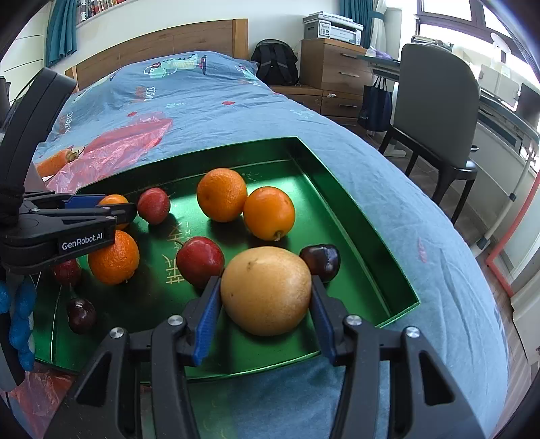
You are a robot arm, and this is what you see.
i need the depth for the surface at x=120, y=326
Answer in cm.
11.2 cm
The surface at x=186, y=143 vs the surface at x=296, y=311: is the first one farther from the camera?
yep
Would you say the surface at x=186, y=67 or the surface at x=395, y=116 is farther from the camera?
the surface at x=186, y=67
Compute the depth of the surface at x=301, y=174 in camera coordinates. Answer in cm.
22.8 cm
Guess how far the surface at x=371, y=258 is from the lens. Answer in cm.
13.9 cm
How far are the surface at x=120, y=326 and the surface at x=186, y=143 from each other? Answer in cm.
28.1 cm
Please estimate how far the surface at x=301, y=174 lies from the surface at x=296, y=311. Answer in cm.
17.1 cm
